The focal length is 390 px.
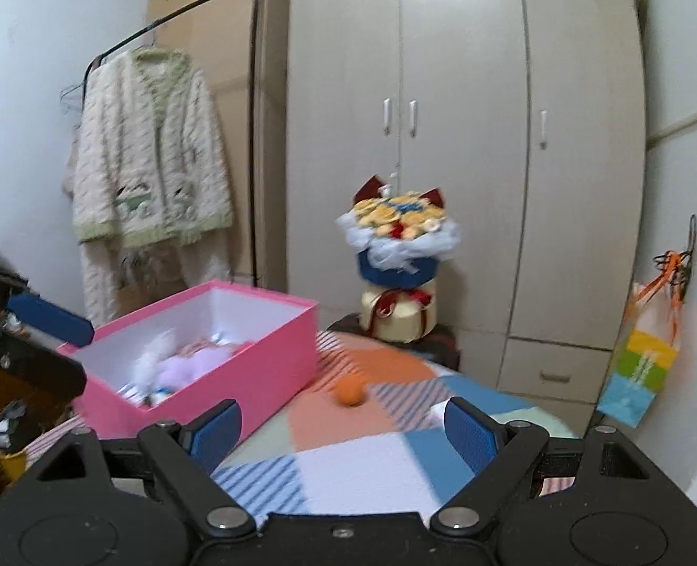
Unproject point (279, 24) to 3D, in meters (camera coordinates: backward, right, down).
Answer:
(-1.233, -0.251, -0.990)

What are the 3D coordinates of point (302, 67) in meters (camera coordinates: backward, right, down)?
(-1.052, -0.135, -0.658)

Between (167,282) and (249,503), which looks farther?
(167,282)

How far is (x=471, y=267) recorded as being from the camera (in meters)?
1.052

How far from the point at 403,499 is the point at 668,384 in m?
0.614

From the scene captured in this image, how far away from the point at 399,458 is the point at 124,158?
1.092m

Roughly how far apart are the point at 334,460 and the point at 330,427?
0.058 meters

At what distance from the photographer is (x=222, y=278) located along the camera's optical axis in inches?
56.39

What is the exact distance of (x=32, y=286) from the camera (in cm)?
124.3

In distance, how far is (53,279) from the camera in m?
1.340

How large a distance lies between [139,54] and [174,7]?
0.704 meters

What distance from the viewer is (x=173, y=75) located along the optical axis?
3.486ft

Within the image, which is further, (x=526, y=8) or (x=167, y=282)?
(x=167, y=282)

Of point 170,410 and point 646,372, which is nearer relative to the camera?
point 170,410

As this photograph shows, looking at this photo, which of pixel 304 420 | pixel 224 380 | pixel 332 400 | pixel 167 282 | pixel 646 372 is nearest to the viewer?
pixel 224 380

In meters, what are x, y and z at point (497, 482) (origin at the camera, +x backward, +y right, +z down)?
(-0.063, 0.029, 0.037)

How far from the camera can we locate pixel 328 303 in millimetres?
1232

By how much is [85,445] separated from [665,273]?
33.47 inches

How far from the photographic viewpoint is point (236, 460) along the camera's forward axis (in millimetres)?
377

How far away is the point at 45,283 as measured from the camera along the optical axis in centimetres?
130.2

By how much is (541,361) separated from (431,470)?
833 millimetres

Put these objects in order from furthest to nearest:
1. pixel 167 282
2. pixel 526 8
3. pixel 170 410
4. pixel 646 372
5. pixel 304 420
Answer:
pixel 167 282 > pixel 526 8 > pixel 646 372 > pixel 304 420 > pixel 170 410

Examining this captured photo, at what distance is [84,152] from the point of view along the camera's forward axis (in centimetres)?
89.1
